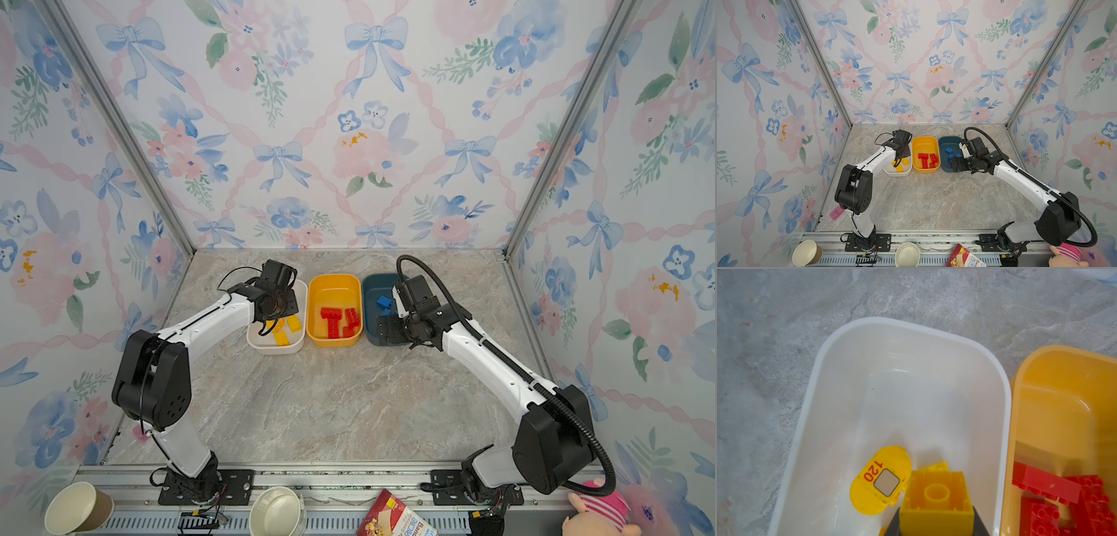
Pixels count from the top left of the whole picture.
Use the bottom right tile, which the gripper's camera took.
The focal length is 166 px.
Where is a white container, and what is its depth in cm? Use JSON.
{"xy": [809, 402], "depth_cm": 12.4}
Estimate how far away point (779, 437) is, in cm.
18.0
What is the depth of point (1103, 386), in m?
0.19
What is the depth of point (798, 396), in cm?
18.7
